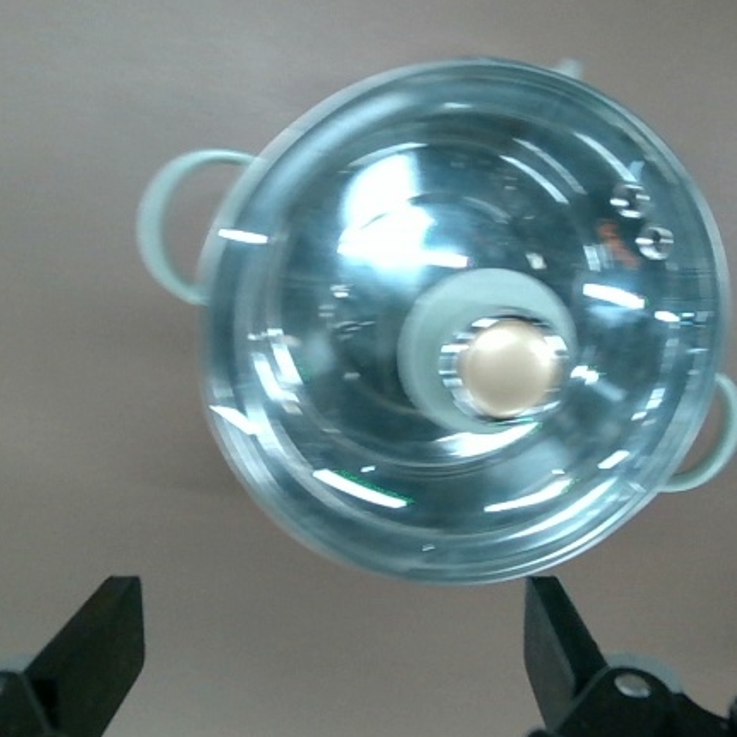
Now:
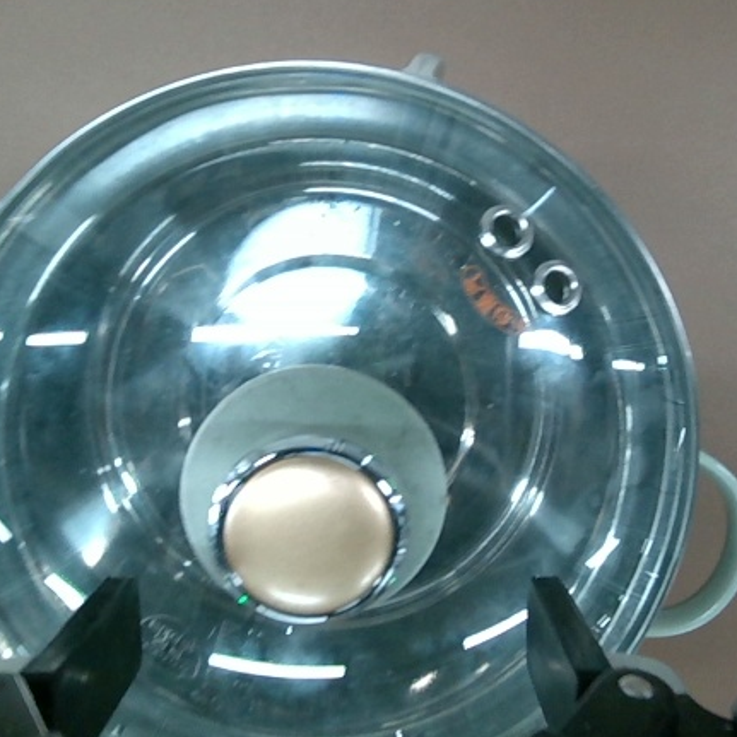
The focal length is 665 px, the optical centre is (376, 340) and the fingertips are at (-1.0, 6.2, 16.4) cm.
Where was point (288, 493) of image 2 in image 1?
[505, 342]
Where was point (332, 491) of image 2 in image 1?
[530, 344]
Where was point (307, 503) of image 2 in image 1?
[515, 350]
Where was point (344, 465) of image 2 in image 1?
[536, 330]
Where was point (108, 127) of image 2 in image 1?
[382, 81]
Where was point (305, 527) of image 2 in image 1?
[513, 365]
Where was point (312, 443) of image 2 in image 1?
[518, 314]
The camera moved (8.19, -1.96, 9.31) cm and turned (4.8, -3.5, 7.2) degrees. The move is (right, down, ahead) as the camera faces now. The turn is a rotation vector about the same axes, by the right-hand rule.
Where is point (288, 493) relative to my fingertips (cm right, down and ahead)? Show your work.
Same point in image 1: (505, 342)
Lens distortion: small
With the camera's turn undone = (505, 342) rotated by (-4.8, 3.5, -7.2) degrees = (551, 379)
Disparity in x = 551 − 288 = 263 px
Pixels from centre = 551 − 376 = 175 px
Depth = (focal length × move right − pixels from centre × move ahead) ÷ disparity = (665 × 8.19 − 175 × 9.31) ÷ 263 = (5446.35 − 1629.25) ÷ 263 = 3817.1 ÷ 263 = 14.5 cm
Right of the camera = (x − centre x) × depth ÷ focal length = (288 − 376) × 14.5 ÷ 665 = -1.9 cm
Down from the camera = (y − centre y) × depth ÷ focal length = (493 − 340) × 14.5 ÷ 665 = 3.3 cm
Offset = (right, down, depth) − fingertips = (-1.9, 3.3, 14.5) − (-1.0, 6.2, 16.4) = (-0.9, -2.9, -1.9) cm
If I closed now, would that point be between the fingertips? no
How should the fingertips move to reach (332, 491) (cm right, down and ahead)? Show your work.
Same point in image 1: (530, 344)
Lens distortion: small
With the camera's turn undone = (530, 344) rotated by (-4.8, 3.5, -7.2) degrees = (577, 378)
Disparity in x = 577 − 332 = 245 px
Pixels from centre = 577 − 376 = 201 px
Depth = (focal length × move right − pixels from centre × move ahead) ÷ disparity = (665 × 8.19 − 201 × 9.31) ÷ 245 = (5446.35 − 1871.31) ÷ 245 = 3575.04 ÷ 245 = 14.6 cm
Right of the camera = (x − centre x) × depth ÷ focal length = (332 − 376) × 14.6 ÷ 665 = -1.0 cm
Down from the camera = (y − centre y) × depth ÷ focal length = (491 − 340) × 14.6 ÷ 665 = 3.3 cm
Offset = (right, down, depth) − fingertips = (-1.0, 3.3, 14.6) − (-1.0, 6.2, 16.4) = (0.0, -2.9, -1.8) cm
If I closed now, would that point be between the fingertips? no
